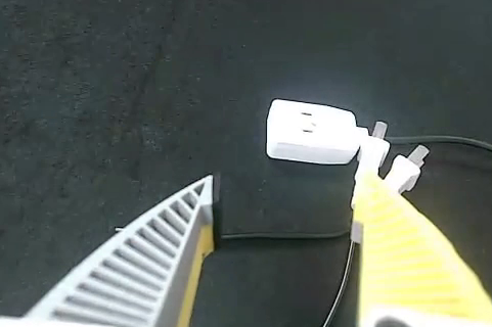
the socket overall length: 5.3 cm
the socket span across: 3.3 cm
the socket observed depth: 25.1 cm
